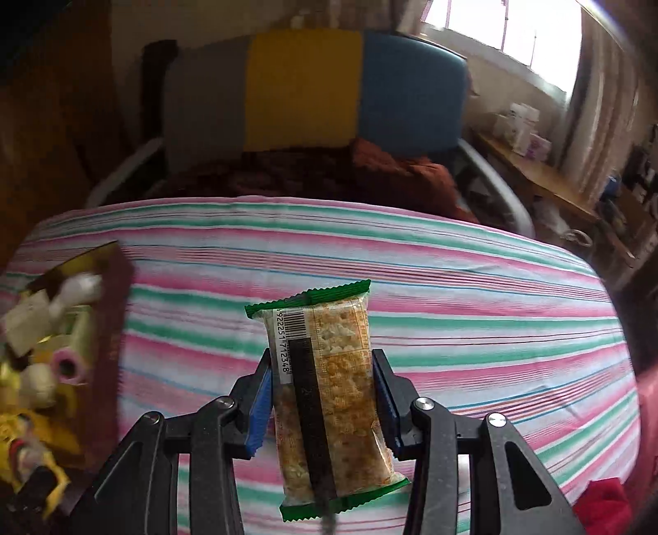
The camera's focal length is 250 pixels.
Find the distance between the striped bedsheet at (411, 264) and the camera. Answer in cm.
approx. 31.3 centimetres
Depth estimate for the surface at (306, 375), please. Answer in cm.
approx. 10.2 centimetres
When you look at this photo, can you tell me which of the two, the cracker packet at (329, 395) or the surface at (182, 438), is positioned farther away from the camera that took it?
the cracker packet at (329, 395)
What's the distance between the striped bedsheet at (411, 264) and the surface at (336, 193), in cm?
approx. 33.3 centimetres
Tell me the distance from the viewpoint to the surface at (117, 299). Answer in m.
approx. 0.221 metres
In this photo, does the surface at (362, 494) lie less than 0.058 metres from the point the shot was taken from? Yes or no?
no
